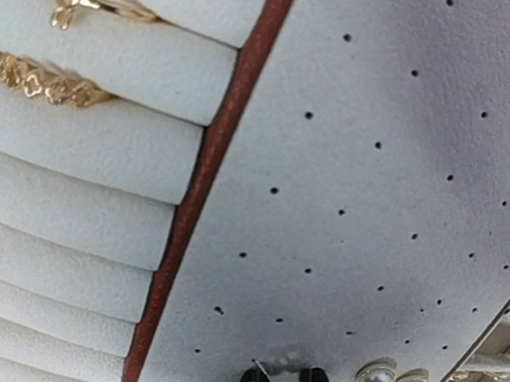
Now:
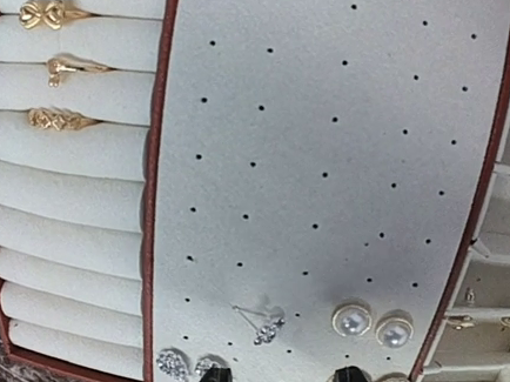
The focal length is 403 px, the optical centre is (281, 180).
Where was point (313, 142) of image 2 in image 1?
[418, 199]
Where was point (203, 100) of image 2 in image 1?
[308, 116]
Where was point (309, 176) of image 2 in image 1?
[399, 236]
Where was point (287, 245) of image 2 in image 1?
[343, 305]
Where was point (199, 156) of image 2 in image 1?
[275, 190]
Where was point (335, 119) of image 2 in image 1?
[450, 177]
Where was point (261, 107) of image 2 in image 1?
[378, 144]
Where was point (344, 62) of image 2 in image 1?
[483, 115]
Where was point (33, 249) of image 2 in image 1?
out of view
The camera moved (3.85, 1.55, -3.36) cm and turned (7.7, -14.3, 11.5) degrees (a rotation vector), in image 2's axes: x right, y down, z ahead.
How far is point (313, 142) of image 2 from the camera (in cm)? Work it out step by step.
Same point in image 1: (418, 199)
Lens distortion: too large to triangulate
Depth by eye: about 10.1 cm
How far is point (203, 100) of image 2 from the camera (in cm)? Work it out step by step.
Same point in image 1: (308, 116)
Lens distortion: small
Corrected for the turn = (308, 116) rotated by (-7.7, 14.3, -11.5) degrees = (403, 154)
Shift in x = 403 - 203 = 200 px
Pixels from centre = 403 - 281 = 122 px
Depth = (focal length * move right - pixels from centre * move ahead) / shift = (403 * 3.85 - 122 * (-3.36)) / 200 = (1551.55 - (-409.92)) / 200 = 1961.47 / 200 = 9.8 cm
